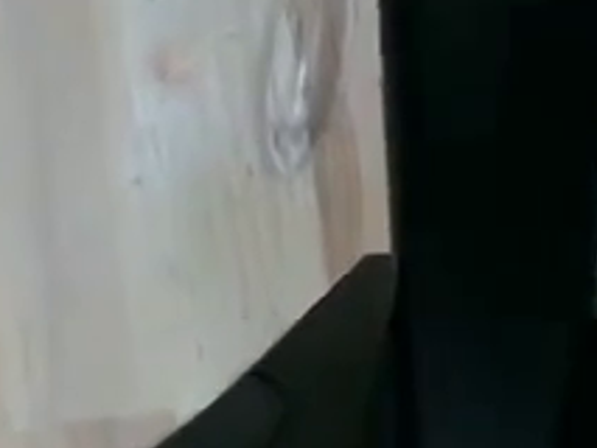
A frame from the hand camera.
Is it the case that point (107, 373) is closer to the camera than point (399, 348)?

No.

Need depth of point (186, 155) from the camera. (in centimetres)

Approx. 24 centimeters.

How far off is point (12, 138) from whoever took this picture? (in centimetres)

Approx. 24 centimeters.

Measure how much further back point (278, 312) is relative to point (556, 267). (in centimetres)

Approx. 17 centimeters.

